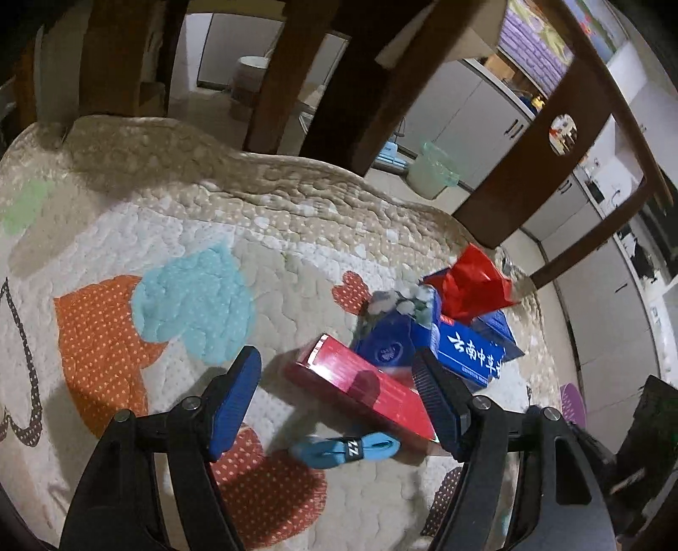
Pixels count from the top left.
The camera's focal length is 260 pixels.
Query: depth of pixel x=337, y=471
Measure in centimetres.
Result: It's roughly 13.4 cm from the lens.
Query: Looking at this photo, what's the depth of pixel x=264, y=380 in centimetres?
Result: Around 14.7 cm.
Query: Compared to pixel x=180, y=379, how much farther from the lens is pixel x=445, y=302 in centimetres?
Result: Around 7.2 cm deeper.
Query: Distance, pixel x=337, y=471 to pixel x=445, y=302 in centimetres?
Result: It's about 15.0 cm.
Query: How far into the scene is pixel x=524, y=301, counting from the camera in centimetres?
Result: I'd say 34.7 cm.
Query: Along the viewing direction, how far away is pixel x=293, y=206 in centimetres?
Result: Close to 23.1 cm.
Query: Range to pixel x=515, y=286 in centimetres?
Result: About 35.5 cm.
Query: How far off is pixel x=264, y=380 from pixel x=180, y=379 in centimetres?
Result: 5.3 cm
